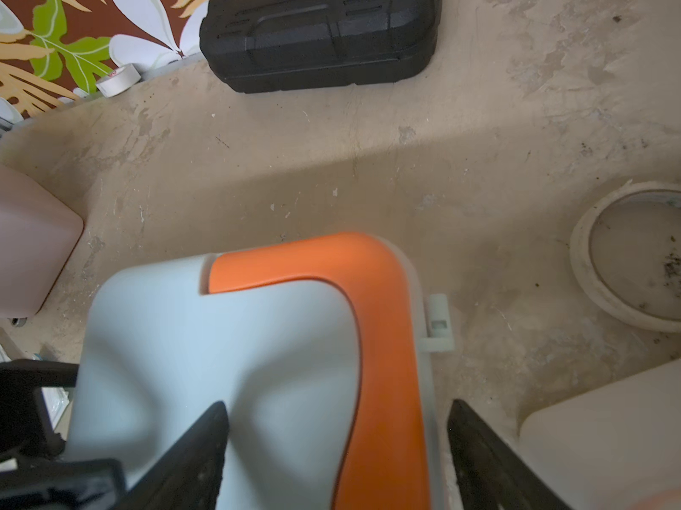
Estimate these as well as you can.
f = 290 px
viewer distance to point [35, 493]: 8 cm
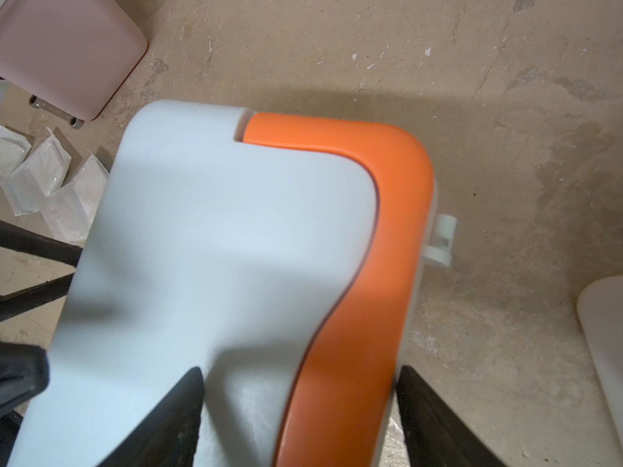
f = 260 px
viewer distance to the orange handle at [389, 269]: 9 cm
